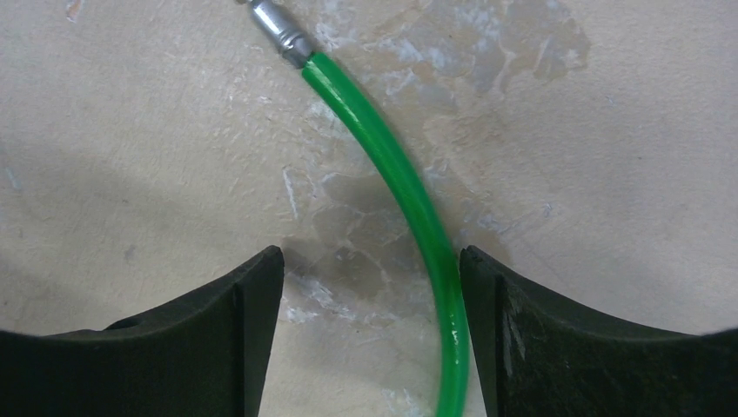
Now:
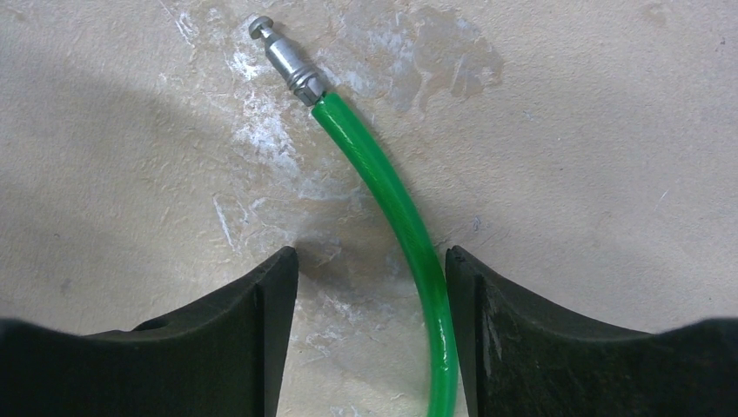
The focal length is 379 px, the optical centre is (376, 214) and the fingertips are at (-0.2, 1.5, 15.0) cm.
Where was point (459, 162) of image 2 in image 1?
[535, 145]
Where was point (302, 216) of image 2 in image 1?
[371, 194]
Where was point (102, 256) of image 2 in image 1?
[167, 225]
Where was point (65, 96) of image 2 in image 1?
[145, 62]
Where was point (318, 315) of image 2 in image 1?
[379, 296]
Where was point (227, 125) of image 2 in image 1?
[304, 97]
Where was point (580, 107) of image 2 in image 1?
[666, 94]
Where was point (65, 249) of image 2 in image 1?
[132, 216]
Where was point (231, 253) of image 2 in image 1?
[296, 227]
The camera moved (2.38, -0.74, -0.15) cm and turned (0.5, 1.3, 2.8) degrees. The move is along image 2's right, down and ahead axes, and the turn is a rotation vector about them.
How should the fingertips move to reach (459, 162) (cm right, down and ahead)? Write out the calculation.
Match in image 1: (535, 145)
Lens distortion: small
Corrected for the turn = (535, 145) rotated by (-0.5, -1.3, -2.8) degrees = (521, 142)
Disparity in x = 521 - 459 = 62 px
Pixels from centre = 521 - 376 = 145 px
Depth = (focal length · move right - pixels from centre · move ahead) / disparity = (379 · 2.38 - 145 · (-0.15)) / 62 = (902.02 - (-21.75)) / 62 = 923.77 / 62 = 14.9 cm
Right of the camera = (x - centre x) · depth / focal length = (459 - 376) · 14.9 / 379 = 3.3 cm
Down from the camera = (y - centre y) · depth / focal length = (162 - 214) · 14.9 / 379 = -2.0 cm
From the fingertips = (right, down, depth) - fingertips = (3.3, -2.0, 14.9) - (-0.2, 1.5, 15.0) = (3.5, -3.5, -0.1) cm
Is that point where the fingertips would close? no
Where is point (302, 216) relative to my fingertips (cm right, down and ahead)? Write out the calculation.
Match in image 1: (371, 194)
Lens distortion: small
Corrected for the turn = (371, 194) rotated by (-0.5, -1.3, -2.8) degrees = (362, 198)
Disparity in x = 362 - 302 = 60 px
Pixels from centre = 362 - 376 = -14 px
Depth = (focal length · move right - pixels from centre · move ahead) / disparity = (379 · 2.38 - (-14) · (-0.15)) / 60 = (902.02 - 2.1) / 60 = 899.92 / 60 = 15.0 cm
Right of the camera = (x - centre x) · depth / focal length = (302 - 376) · 15.0 / 379 = -2.9 cm
Down from the camera = (y - centre y) · depth / focal length = (216 - 214) · 15.0 / 379 = 0.1 cm
From the fingertips = (right, down, depth) - fingertips = (-2.9, 0.1, 15.0) - (-0.2, 1.5, 15.0) = (-2.7, -1.4, 0.0) cm
Is that point where the fingertips would close? maybe
